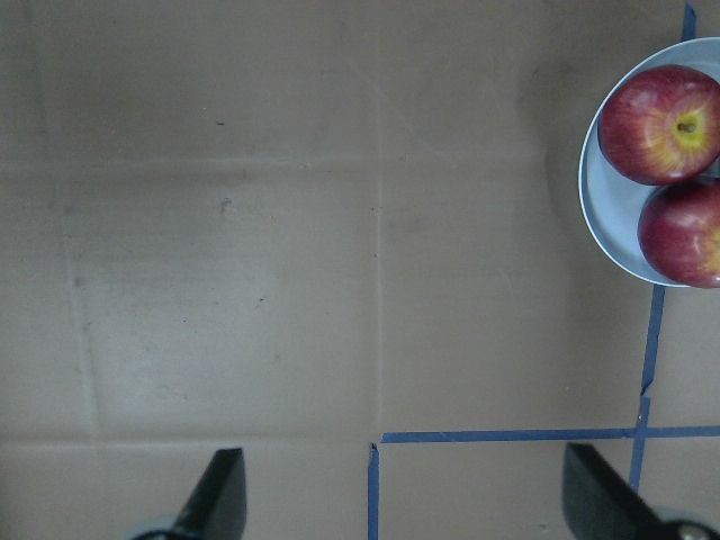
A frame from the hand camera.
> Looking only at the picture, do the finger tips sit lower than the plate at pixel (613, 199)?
yes
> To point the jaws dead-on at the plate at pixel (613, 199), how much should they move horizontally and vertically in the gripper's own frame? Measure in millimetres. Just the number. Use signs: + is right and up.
[183, 90]
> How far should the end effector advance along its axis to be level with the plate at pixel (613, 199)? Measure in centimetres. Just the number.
25.4
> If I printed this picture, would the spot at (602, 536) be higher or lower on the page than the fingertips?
lower
